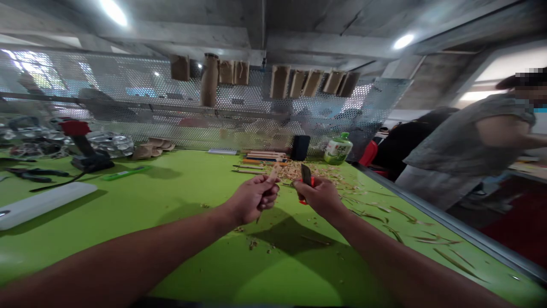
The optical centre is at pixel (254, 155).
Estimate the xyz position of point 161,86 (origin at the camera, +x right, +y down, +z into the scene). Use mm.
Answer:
(-4589, -4545, 6695)

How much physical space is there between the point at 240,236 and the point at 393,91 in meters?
0.882

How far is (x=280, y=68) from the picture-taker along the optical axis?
0.516 metres

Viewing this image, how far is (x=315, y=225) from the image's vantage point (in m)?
0.319

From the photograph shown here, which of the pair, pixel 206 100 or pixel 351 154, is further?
pixel 351 154

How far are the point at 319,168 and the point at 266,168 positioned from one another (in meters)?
0.262

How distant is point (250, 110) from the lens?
411.7cm

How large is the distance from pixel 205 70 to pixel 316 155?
75.9 centimetres

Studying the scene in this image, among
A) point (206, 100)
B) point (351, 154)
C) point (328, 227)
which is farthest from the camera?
point (351, 154)

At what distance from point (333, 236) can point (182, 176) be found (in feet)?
1.583

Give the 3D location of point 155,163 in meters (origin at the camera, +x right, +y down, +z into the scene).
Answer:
(-0.410, 0.041, 0.565)

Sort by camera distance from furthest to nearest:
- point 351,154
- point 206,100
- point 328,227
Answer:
point 351,154
point 206,100
point 328,227

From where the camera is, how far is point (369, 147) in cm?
140.2

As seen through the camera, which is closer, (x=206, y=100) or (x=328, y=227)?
(x=328, y=227)

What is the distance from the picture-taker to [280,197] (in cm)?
40.9

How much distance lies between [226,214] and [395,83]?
869 mm

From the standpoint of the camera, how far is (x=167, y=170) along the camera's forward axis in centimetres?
51.3

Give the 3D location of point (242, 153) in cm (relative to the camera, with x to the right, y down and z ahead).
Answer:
(-6.3, -2.2, 72.6)

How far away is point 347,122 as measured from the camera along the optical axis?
0.660 m

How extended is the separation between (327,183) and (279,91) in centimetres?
51.5

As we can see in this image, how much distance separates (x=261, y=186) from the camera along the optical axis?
0.269 m

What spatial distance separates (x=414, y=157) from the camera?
90.7cm
